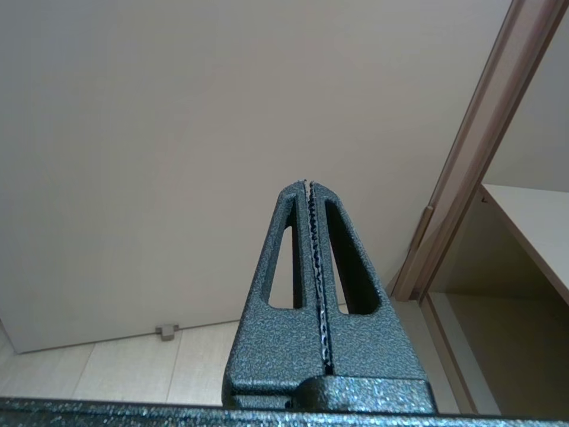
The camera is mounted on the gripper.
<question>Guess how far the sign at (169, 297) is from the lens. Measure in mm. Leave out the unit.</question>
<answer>Can't see any sign</answer>
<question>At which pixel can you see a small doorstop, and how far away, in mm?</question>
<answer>(166, 331), 830 mm</answer>
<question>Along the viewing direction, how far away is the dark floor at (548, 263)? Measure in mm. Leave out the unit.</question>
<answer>Dark floor not found</answer>
